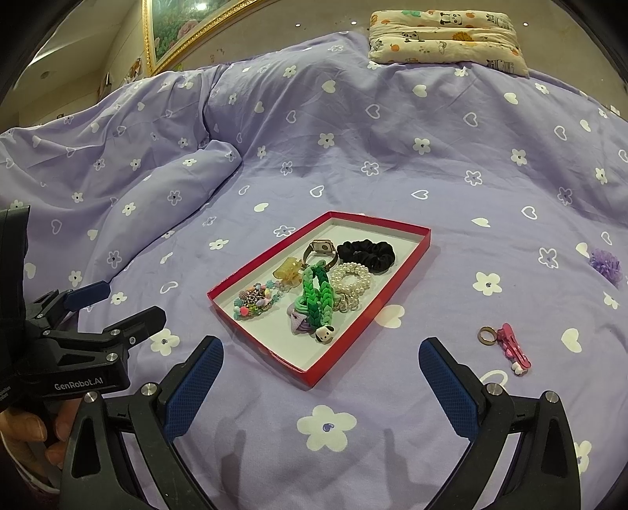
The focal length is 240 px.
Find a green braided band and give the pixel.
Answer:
(316, 297)

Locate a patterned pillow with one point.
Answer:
(443, 37)

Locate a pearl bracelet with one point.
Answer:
(351, 279)

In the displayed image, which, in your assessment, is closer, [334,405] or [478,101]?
[334,405]

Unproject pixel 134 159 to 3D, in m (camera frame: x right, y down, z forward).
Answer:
(-0.620, -0.366, 0.569)

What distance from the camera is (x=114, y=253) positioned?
448mm

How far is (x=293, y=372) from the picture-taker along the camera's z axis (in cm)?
20.6

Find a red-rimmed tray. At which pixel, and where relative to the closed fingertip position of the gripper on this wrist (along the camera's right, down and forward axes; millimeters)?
(408, 267), offset (116, -39, 174)

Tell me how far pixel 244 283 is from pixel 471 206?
0.434m

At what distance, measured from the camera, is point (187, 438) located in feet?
0.492

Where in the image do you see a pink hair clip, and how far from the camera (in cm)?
[512, 346], 17.6 cm

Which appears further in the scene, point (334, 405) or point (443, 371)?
point (334, 405)

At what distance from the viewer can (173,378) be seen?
0.071 metres

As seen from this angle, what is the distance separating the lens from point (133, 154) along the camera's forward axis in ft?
1.849

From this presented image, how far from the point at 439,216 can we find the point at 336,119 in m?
0.360

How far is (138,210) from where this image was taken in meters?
0.505

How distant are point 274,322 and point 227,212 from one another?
416 mm

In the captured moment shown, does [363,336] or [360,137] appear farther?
[360,137]

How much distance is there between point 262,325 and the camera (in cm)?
29.1

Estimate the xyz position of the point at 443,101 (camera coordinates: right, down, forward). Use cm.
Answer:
(29.6, -40.1, 41.7)

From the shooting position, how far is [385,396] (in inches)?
7.20

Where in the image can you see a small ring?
(487,335)

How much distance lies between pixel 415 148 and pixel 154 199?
688 millimetres
